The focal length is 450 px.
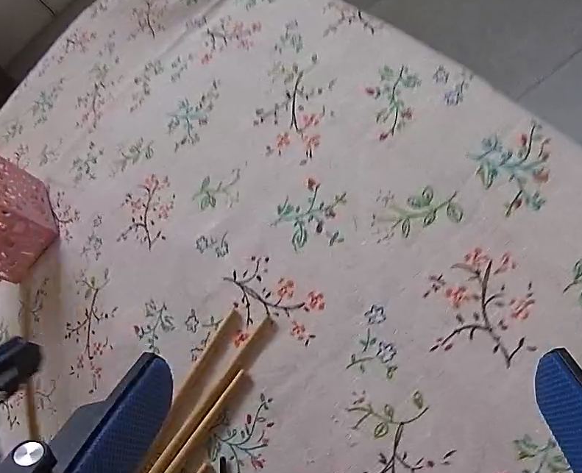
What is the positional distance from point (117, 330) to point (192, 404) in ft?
0.253

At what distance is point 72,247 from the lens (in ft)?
1.061

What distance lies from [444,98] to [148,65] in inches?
10.27

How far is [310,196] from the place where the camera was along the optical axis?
25.0 cm

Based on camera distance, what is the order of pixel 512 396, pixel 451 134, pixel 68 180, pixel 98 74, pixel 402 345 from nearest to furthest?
pixel 512 396
pixel 402 345
pixel 451 134
pixel 68 180
pixel 98 74

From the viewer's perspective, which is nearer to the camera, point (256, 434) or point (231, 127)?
point (256, 434)

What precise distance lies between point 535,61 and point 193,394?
554mm

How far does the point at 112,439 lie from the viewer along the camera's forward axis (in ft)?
0.279

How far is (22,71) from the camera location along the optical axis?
1049 mm

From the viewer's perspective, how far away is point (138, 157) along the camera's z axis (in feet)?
1.063

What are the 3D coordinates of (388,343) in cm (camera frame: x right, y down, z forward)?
(4.4, 5.0, 20.4)

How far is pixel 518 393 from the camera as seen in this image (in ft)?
0.563

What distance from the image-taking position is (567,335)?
0.559 ft

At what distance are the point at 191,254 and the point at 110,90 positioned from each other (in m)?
0.208

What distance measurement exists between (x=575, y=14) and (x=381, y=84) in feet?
1.568

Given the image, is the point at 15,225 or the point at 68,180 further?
the point at 68,180

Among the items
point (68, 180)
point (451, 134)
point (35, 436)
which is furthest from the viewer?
point (68, 180)

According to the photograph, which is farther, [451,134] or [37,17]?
[37,17]

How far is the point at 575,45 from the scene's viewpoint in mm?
484

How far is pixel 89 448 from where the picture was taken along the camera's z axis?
77 millimetres

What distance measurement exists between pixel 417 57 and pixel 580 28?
43.4cm

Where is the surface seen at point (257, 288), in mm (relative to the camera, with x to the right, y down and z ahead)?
(-18, 28, 244)

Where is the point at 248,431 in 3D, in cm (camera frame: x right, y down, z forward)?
(-2.4, 9.9, 21.8)
